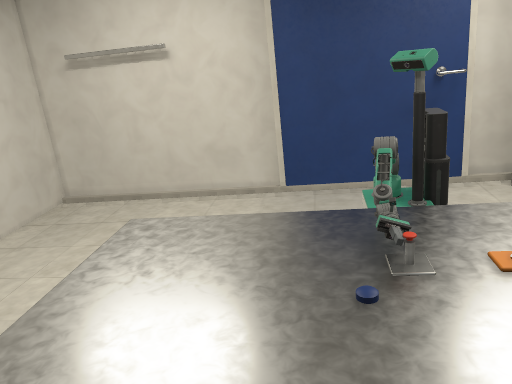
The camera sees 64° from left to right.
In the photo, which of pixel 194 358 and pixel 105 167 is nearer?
pixel 194 358

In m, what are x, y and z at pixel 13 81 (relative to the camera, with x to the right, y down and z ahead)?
(-2.832, -1.291, 4.740)

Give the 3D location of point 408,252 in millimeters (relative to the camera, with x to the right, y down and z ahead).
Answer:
(507, 201, 1348)

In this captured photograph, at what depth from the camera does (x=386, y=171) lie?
1714 millimetres

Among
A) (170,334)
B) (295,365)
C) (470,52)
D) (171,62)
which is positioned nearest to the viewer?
(295,365)

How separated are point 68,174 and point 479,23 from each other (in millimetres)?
5228

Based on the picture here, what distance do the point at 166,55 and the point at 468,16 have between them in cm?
327.1

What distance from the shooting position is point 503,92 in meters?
4.391

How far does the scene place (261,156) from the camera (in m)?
5.002

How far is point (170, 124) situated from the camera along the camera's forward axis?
16.525ft

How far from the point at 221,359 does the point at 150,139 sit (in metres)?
4.423

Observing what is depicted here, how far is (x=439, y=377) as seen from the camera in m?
0.908

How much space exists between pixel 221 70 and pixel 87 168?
2241mm

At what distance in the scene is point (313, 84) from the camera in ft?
14.796

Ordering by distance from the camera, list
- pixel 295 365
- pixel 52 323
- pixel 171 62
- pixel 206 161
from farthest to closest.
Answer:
pixel 206 161 > pixel 171 62 > pixel 52 323 > pixel 295 365

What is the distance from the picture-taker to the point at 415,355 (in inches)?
38.58

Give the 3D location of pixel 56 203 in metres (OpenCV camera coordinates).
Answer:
(-2.646, 0.153, 5.383)

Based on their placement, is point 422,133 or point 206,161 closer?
point 422,133

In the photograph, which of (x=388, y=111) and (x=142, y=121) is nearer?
(x=388, y=111)

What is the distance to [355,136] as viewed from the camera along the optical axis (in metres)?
4.626

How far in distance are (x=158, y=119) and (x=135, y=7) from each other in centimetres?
128.6

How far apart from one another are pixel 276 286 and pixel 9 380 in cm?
78.1

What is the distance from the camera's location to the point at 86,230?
4402 millimetres
